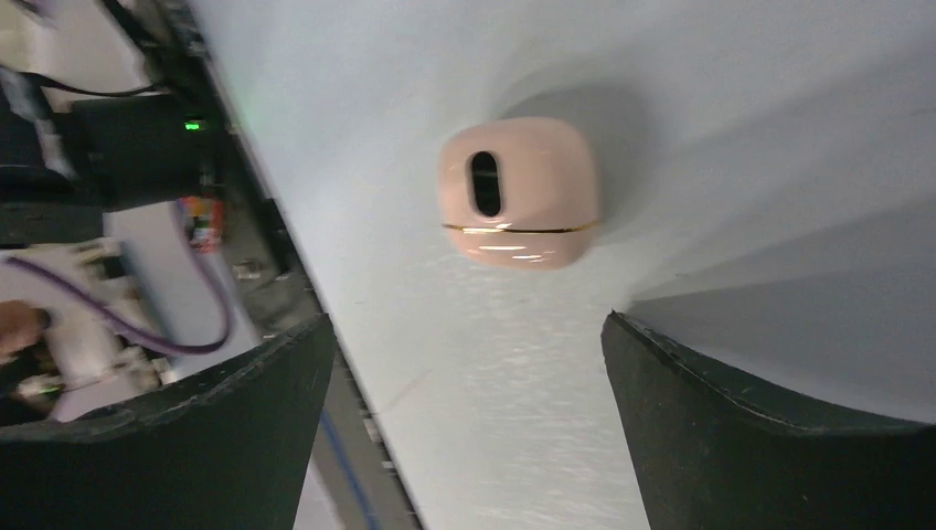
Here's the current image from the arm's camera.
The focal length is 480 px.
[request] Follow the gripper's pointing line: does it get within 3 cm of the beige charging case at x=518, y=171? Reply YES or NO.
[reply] NO
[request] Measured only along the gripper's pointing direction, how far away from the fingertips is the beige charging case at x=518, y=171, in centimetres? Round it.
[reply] 2
